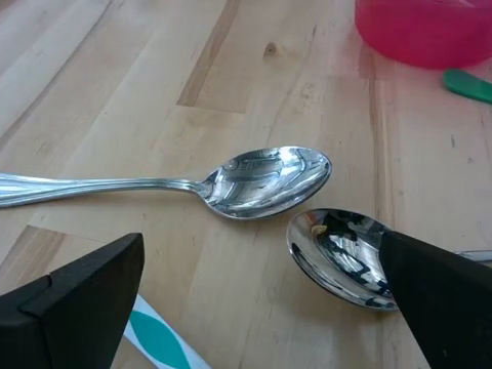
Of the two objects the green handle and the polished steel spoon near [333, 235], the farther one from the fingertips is the green handle.
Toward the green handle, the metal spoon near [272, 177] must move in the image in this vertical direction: up.
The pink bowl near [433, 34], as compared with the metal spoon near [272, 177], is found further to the right in the image.
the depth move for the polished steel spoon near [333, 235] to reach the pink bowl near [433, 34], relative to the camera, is farther
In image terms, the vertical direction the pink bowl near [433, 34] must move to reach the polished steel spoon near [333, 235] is down.
